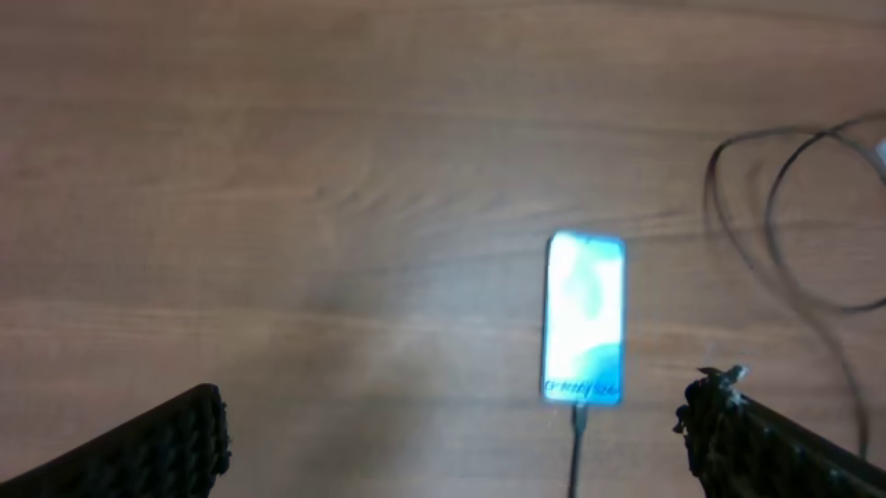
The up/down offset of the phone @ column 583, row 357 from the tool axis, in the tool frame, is 20.3 centimeters down.
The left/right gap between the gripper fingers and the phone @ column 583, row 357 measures 13.0 centimeters right.
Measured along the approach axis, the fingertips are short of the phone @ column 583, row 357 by 26.2 centimeters.
